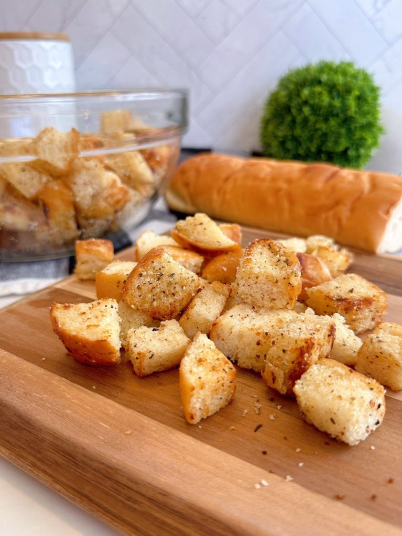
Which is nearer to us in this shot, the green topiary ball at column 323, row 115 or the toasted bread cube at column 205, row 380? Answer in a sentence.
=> It's the toasted bread cube.
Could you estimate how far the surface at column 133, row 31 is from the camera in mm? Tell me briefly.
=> Maybe 812 mm.
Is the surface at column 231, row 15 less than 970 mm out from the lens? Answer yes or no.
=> yes
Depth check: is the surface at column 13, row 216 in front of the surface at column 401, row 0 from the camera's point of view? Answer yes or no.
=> yes
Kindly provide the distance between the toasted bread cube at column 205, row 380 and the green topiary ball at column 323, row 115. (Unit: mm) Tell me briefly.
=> ~375 mm
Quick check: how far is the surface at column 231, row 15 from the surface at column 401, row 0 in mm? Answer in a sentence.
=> The distance is about 170 mm.
